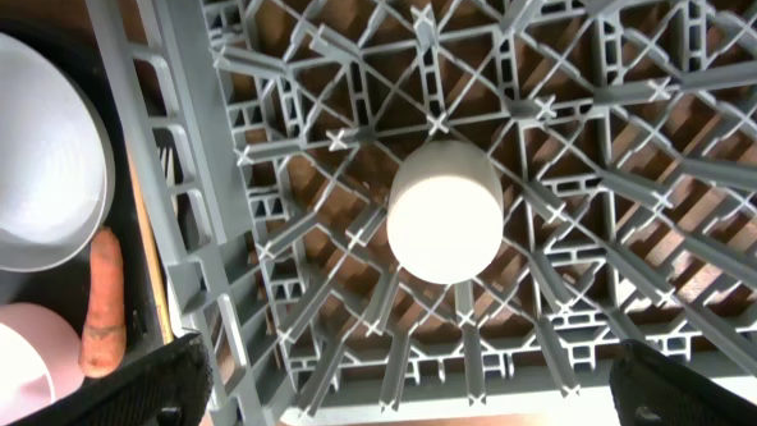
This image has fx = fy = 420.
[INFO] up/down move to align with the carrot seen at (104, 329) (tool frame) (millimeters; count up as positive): -160
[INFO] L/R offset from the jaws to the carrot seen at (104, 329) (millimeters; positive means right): -248
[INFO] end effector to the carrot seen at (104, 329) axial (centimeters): 19.1
